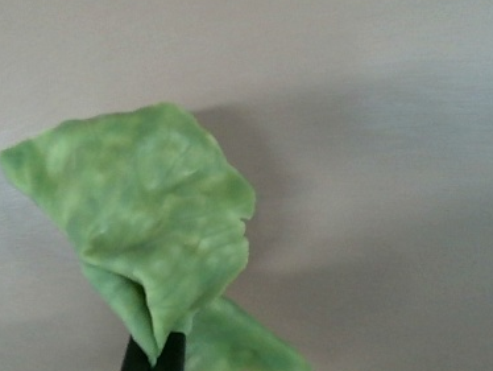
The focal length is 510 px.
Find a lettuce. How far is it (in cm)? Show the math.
Location: (146, 225)
Opposite edges: (111, 307), (255, 194)
Apparent size = √((255 − 111)² + (307 − 194)²) = 183 px
Actual size ≈ 5.9 cm
Distance = focal length × actual size ÷ apparent size = 510 × 5.9 ÷ 183 = 16.4 cm
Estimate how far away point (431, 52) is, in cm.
20.0
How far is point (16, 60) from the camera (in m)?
0.203
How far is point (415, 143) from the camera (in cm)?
20.2
